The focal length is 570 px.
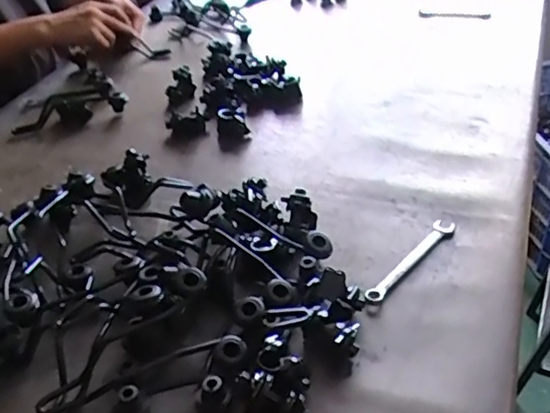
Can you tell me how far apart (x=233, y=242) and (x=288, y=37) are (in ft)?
3.19

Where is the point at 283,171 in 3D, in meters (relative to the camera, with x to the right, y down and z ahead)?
(0.012, -0.050, 0.826)

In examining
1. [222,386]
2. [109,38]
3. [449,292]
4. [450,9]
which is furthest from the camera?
[450,9]

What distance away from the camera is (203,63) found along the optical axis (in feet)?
3.47

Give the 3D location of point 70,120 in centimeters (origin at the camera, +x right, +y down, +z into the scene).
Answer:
(-34.8, -14.6, 97.2)

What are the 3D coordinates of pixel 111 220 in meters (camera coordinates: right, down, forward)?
(-0.206, 0.018, 0.723)

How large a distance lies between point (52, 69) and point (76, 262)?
0.68 meters

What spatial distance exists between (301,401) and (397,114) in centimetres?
57.0

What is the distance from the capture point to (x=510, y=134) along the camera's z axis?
880 mm

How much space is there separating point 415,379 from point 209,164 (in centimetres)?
43.5

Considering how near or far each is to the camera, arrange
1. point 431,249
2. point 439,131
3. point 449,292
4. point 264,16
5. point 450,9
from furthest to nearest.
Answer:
point 264,16
point 450,9
point 439,131
point 431,249
point 449,292

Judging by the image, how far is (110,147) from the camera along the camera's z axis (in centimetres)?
90.3

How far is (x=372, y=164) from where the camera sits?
0.84 metres

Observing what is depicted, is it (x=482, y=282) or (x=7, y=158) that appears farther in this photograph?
(x=7, y=158)

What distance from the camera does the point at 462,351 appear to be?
58.2cm

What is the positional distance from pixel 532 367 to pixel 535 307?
0.33 metres

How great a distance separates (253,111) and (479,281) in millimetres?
470

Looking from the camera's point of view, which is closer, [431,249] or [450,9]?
[431,249]

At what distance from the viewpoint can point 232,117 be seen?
0.89 meters

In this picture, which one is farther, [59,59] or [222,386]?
[59,59]

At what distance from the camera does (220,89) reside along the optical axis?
37.73 inches

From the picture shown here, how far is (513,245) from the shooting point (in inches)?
27.69

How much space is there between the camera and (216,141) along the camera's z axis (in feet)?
2.94
